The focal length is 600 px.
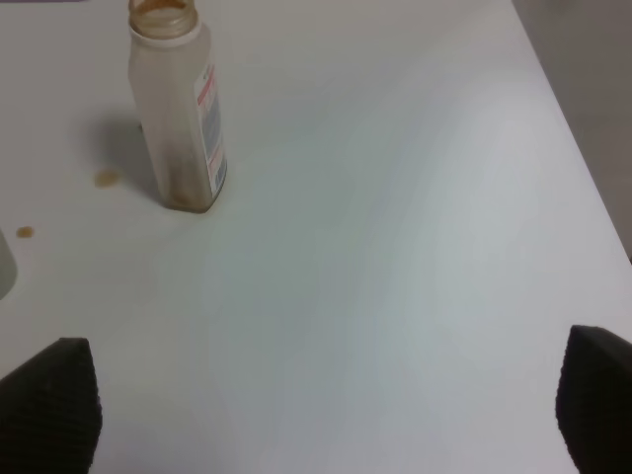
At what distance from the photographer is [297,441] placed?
33.8 cm

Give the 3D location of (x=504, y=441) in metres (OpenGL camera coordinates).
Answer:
(0.107, -0.117, -0.348)

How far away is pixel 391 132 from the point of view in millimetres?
502

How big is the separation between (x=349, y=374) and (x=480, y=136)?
24.8 centimetres

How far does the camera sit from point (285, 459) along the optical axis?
13.05 inches

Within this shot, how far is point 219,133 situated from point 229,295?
10.9 centimetres

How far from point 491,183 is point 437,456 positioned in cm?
22.4

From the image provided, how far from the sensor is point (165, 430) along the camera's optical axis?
1.103 feet

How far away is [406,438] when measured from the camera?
34.4 centimetres

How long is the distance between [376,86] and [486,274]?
8.21 inches

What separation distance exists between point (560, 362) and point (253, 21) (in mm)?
415

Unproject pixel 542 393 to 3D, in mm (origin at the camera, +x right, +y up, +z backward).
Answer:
(136, -95, -369)

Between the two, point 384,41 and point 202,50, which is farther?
point 384,41

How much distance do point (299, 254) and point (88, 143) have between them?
0.191m

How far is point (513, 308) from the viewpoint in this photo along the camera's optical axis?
15.94 inches

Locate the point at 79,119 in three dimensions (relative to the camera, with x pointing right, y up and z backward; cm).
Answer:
(-19.0, 9.4, -48.3)

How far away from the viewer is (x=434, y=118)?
51.6 centimetres

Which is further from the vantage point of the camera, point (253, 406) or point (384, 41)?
point (384, 41)

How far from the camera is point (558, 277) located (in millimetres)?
423

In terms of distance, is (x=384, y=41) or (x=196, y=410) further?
(x=384, y=41)

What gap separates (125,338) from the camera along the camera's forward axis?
0.369 m
